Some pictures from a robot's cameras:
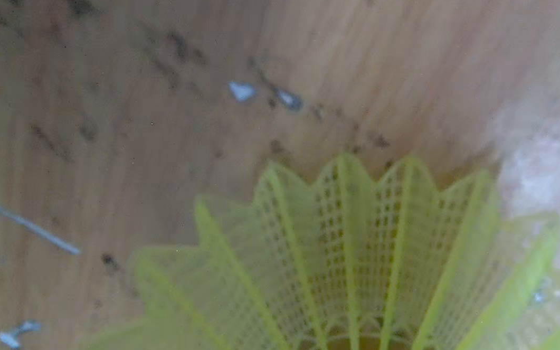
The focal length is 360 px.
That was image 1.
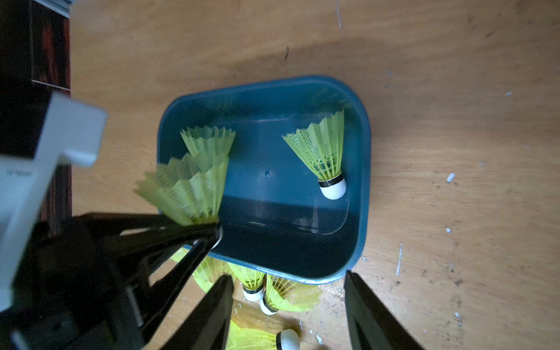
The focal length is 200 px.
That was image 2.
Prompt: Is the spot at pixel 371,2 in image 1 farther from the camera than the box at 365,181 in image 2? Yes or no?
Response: no

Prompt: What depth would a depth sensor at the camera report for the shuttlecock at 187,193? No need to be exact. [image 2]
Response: 15 centimeters

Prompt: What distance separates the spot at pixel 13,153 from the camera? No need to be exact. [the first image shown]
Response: 8 centimeters

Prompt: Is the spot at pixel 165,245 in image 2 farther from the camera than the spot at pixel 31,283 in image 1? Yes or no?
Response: yes

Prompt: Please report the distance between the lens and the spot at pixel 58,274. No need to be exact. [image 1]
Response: 9 centimeters

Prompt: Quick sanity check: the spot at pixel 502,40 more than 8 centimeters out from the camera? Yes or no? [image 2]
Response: yes

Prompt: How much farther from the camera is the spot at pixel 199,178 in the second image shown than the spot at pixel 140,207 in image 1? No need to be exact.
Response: 8 centimeters

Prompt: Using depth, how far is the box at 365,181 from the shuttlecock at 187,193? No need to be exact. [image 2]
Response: 13 centimeters

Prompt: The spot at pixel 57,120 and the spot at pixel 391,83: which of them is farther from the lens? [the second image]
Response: the spot at pixel 391,83

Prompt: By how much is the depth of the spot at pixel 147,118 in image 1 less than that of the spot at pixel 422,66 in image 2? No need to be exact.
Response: 11 centimeters

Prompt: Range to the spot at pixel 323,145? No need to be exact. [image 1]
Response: 6 centimeters

